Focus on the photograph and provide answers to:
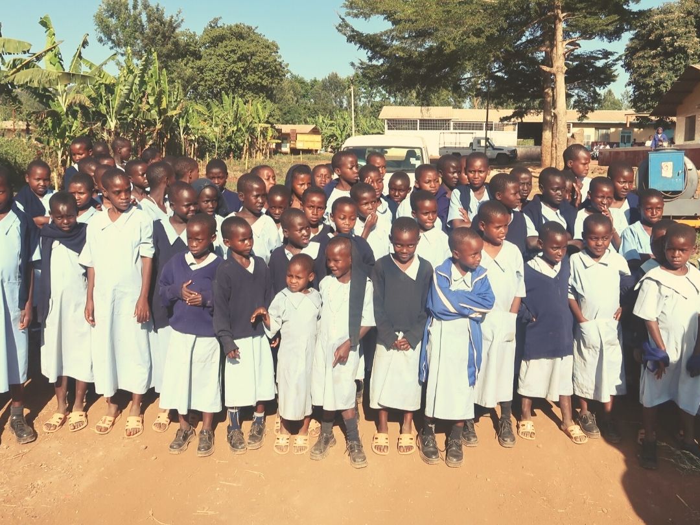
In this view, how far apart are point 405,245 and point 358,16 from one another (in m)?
12.6

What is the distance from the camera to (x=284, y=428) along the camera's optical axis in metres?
3.62

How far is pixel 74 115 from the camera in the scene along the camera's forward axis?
1269 cm

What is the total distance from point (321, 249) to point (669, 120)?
27027 mm

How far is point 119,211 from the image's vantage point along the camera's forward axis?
3532 millimetres

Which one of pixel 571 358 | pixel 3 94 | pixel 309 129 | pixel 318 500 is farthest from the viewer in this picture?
pixel 309 129

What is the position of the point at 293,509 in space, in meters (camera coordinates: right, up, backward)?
(-0.30, -1.29, -2.91)

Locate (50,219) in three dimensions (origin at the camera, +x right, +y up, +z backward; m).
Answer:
(-2.01, 0.29, -3.68)

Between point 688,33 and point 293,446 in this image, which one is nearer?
point 293,446

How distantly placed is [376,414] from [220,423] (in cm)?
107

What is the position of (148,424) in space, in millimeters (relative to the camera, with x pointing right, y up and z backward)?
(-1355, -1093, -3718)

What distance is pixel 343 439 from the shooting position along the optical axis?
357cm

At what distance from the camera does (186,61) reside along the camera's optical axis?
3545 cm

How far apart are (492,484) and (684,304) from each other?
1.51 meters

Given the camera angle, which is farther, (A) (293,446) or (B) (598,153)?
(B) (598,153)

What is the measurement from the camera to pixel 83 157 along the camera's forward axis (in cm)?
500

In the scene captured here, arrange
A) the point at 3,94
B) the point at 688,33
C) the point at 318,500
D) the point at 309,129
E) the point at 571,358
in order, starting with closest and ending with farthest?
the point at 318,500 < the point at 571,358 < the point at 3,94 < the point at 688,33 < the point at 309,129

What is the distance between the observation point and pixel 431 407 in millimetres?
3340

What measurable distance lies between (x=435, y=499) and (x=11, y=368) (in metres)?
2.69

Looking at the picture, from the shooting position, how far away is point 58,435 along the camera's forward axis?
11.7ft

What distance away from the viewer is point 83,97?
12319 mm

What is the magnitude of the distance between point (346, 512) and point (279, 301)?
1.21 m
